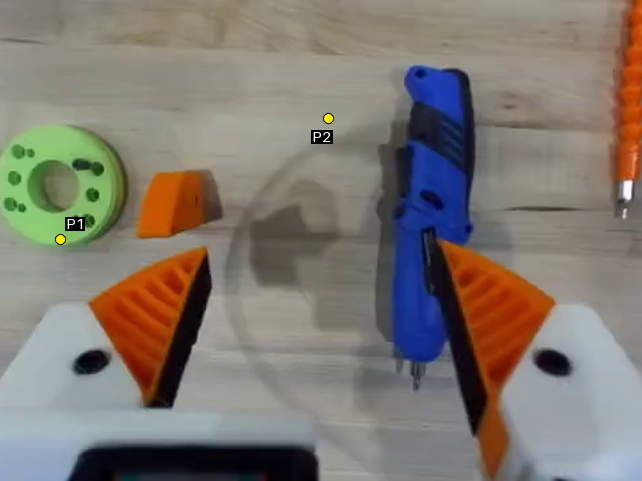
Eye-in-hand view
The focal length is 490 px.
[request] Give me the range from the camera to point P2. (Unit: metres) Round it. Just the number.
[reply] 0.36
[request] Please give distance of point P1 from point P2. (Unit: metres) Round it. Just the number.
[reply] 0.22
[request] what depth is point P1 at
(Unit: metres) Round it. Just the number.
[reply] 0.35
